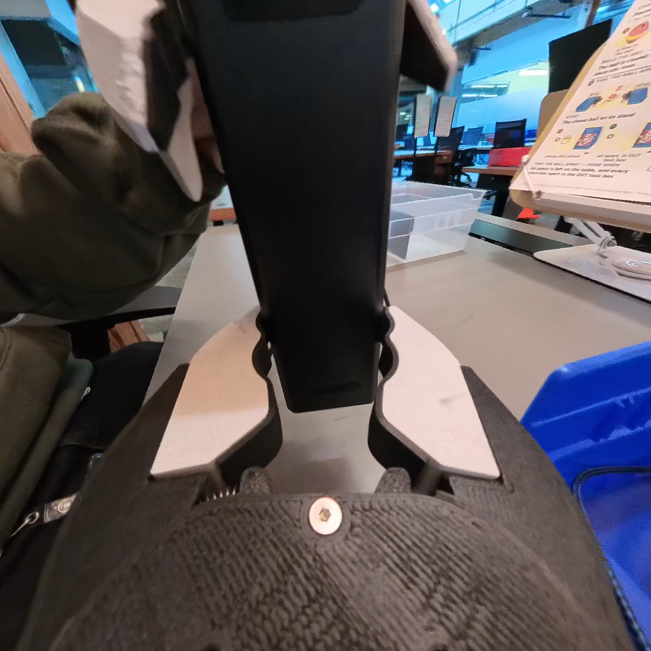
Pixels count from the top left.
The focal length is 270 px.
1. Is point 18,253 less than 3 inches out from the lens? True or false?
False
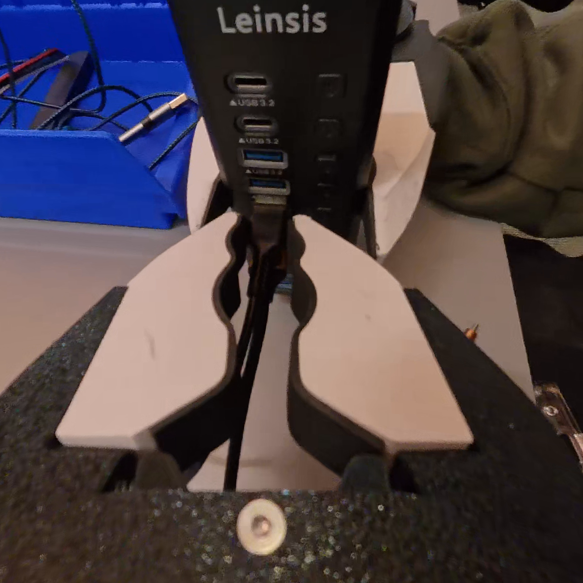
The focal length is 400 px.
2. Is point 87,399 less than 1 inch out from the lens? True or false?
False
